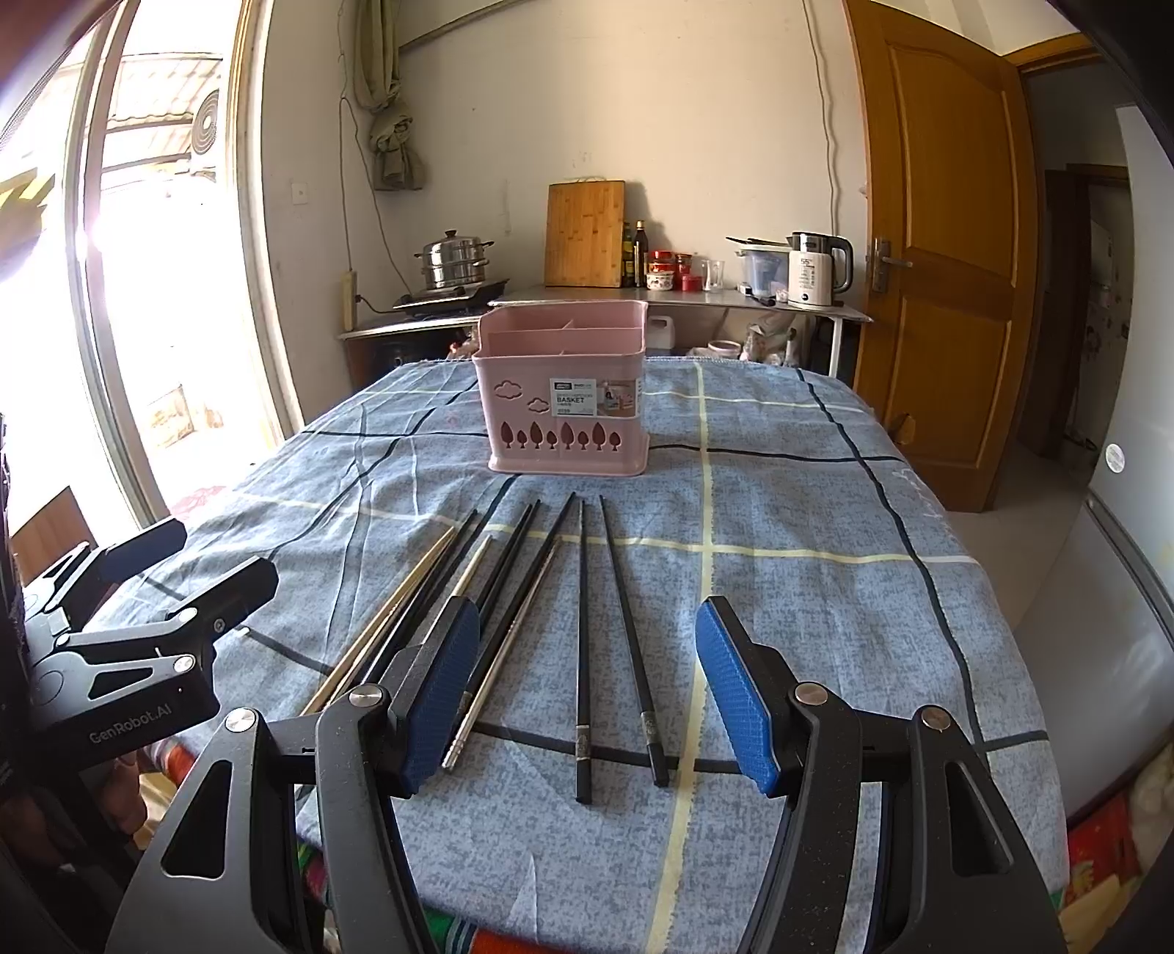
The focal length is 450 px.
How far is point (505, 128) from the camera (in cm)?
138.5
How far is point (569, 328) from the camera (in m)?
0.416
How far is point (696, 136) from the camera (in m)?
1.274
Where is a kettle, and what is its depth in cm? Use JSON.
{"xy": [808, 263], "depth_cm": 107.6}
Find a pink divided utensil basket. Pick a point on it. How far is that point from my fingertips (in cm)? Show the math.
Where the fingertips would meet: at (588, 617), depth ≈ 12.9 cm
Pink divided utensil basket: at (560, 372), depth ≈ 36.0 cm
Forward = object depth - fingertip depth = 36.0 - 12.9 = 23.1 cm
Right of the fingertips ≈ -2.1 cm
Down from the fingertips ≈ -13.5 cm
Total distance = √(forward² + right² + down²) = √(23.1² + (-2.1)² + (-13.5)²) = 26.8 cm
